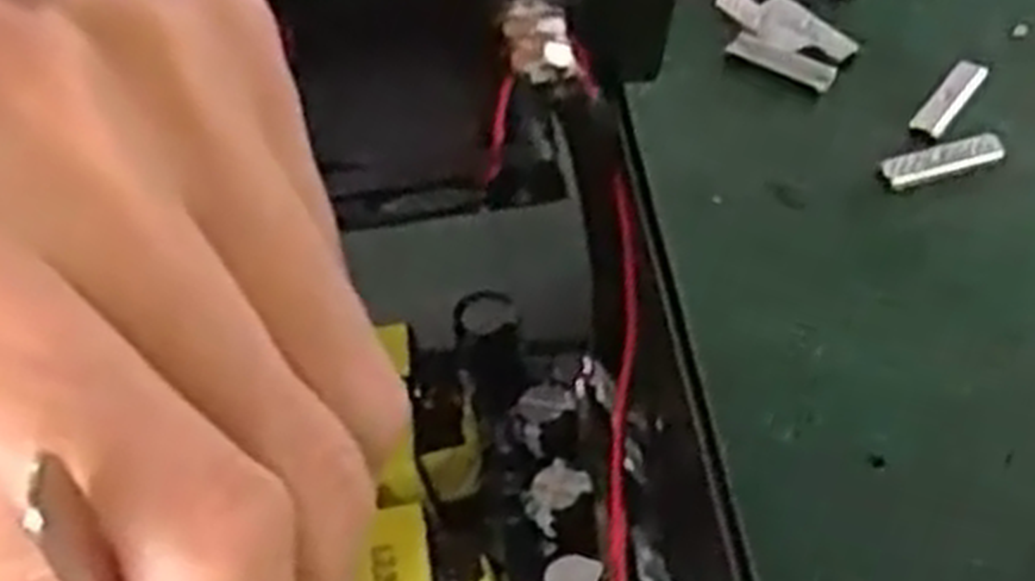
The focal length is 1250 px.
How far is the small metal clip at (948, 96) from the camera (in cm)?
31.8
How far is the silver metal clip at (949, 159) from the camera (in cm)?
30.8
